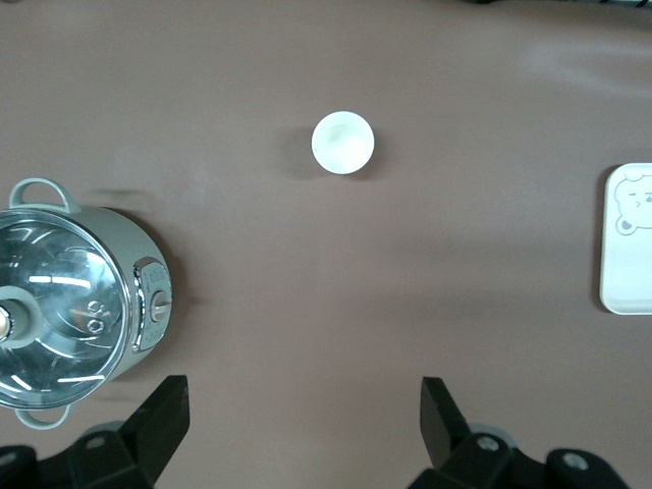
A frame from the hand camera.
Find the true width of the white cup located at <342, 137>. 8.0 centimeters, roughly.
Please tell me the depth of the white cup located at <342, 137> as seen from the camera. Maybe 52.2 centimeters.
